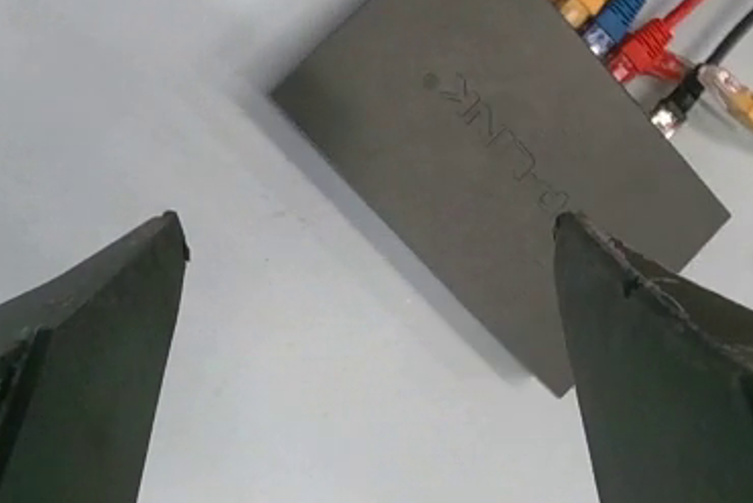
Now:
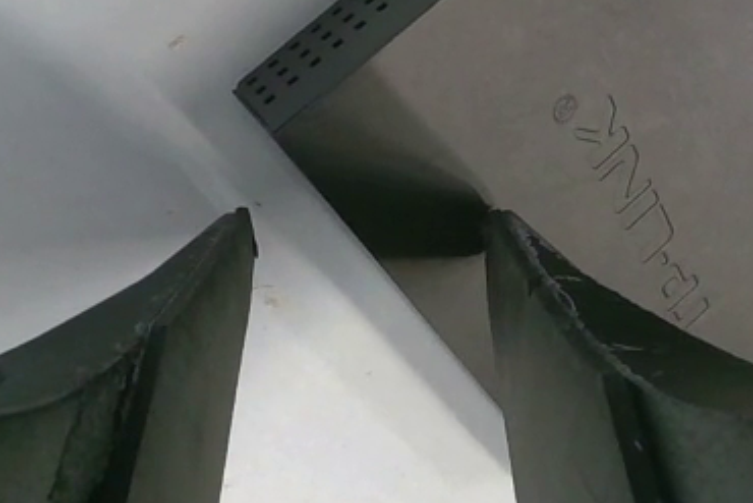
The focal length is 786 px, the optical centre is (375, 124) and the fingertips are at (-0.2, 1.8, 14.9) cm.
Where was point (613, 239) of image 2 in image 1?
[490, 163]
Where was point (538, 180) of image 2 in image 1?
[424, 122]
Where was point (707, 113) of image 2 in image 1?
[531, 83]
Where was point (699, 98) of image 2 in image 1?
[522, 74]
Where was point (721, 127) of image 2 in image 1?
[545, 92]
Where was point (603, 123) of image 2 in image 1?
[459, 89]
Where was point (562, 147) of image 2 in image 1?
[435, 103]
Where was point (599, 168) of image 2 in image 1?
[464, 115]
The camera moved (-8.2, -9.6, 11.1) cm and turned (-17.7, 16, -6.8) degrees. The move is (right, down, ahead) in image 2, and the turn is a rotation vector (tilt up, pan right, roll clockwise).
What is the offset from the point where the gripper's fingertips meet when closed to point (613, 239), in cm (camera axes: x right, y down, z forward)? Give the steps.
In image 1: (490, 163)
Lens distortion: small
Without the rotation = (490, 163) rotated by (17.7, -16, 6.8) degrees = (277, -85)
Disparity in x = 277 − 613 = -336 px
Pixels from centre = 277 − 375 = -98 px
Depth = (focal length × move right − pixels from centre × move ahead) ÷ disparity = (786 × (-8.2) − (-98) × 11.1) ÷ (-336) = (-6445.2 − (-1087.8)) ÷ (-336) = -5357.4 ÷ (-336) = 15.9 cm
Right of the camera = (x − centre x) × depth ÷ focal length = (613 − 375) × 15.9 ÷ 786 = 4.8 cm
Down from the camera = (y − centre y) × depth ÷ focal length = (239 − 124) × 15.9 ÷ 786 = 2.3 cm
Offset = (right, down, depth) − fingertips = (4.8, 2.3, 15.9) − (-0.2, 1.8, 14.9) = (5.0, 0.5, 1.0) cm
Would the fingertips close on that exact spot? no
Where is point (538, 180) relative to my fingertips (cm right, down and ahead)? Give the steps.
In image 1: (424, 122)
Lens distortion: small
Without the rotation = (424, 122) rotated by (17.7, -16, 6.8) degrees = (213, -140)
Disparity in x = 213 − 538 = -325 px
Pixels from centre = 213 − 375 = -162 px
Depth = (focal length × move right − pixels from centre × move ahead) ÷ disparity = (786 × (-8.2) − (-162) × 11.1) ÷ (-325) = (-6445.2 − (-1798.2)) ÷ (-325) = -4647 ÷ (-325) = 14.3 cm
Right of the camera = (x − centre x) × depth ÷ focal length = (538 − 375) × 14.3 ÷ 786 = 3.0 cm
Down from the camera = (y − centre y) × depth ÷ focal length = (180 − 124) × 14.3 ÷ 786 = 1.0 cm
Offset = (right, down, depth) − fingertips = (3.0, 1.0, 14.3) − (-0.2, 1.8, 14.9) = (3.2, -0.8, -0.6) cm
Would the fingertips close on that exact spot? maybe
